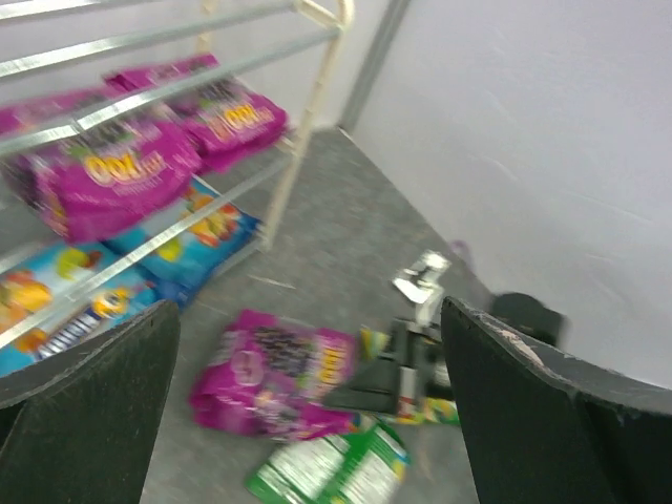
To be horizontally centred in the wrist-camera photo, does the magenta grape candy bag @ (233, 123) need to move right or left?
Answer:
right
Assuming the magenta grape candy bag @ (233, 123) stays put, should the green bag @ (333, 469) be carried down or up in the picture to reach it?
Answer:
up
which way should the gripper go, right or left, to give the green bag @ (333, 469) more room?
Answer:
left
